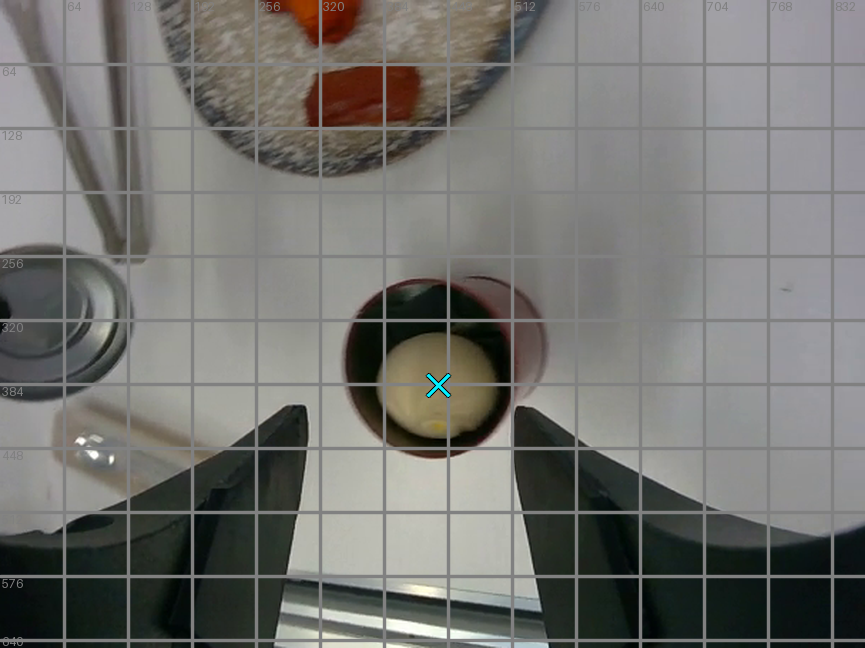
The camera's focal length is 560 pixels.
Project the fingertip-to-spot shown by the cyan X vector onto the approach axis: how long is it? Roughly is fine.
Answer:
0.07 meters from the fingertips.
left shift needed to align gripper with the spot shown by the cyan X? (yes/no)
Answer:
No.
